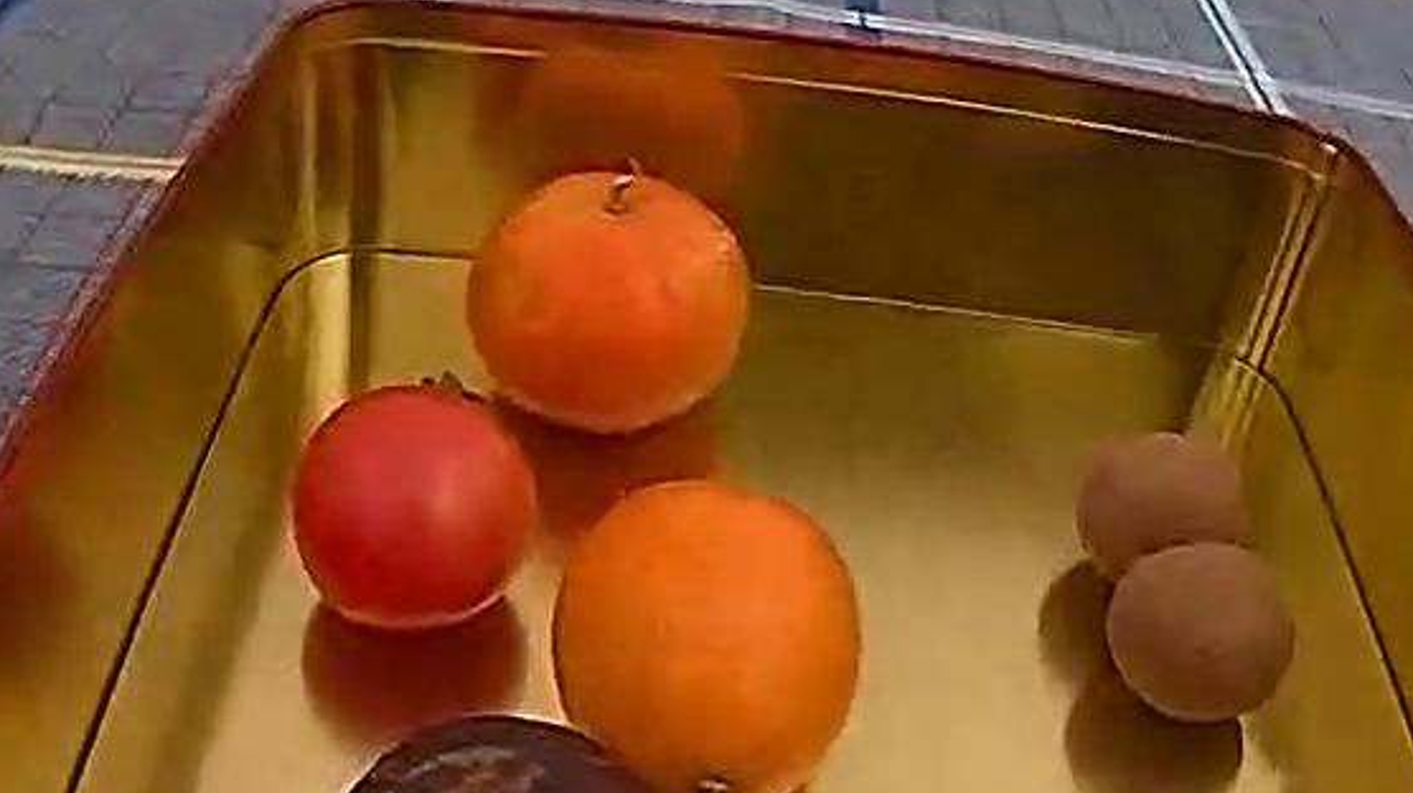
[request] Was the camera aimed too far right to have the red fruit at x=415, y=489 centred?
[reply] yes
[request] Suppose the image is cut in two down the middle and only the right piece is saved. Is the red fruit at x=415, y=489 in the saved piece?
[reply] no
